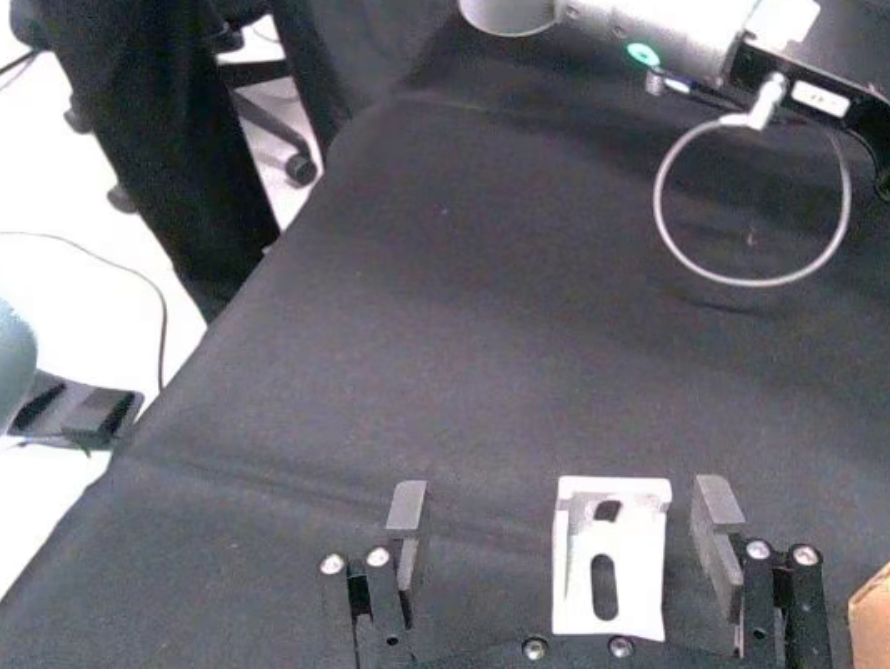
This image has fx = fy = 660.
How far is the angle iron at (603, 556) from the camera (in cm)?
21.8
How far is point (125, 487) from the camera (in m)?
0.24
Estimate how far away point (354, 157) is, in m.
0.38
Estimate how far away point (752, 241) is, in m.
0.34
